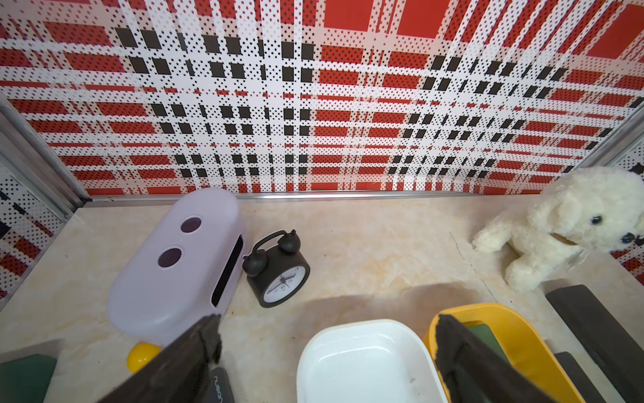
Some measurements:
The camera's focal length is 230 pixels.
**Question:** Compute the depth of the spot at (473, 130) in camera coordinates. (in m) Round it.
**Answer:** ~0.51 m.

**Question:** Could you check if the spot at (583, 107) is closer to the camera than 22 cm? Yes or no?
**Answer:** No.

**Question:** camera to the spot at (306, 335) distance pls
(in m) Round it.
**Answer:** ~0.34 m.

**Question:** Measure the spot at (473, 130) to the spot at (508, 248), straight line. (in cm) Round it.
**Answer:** ~25 cm.

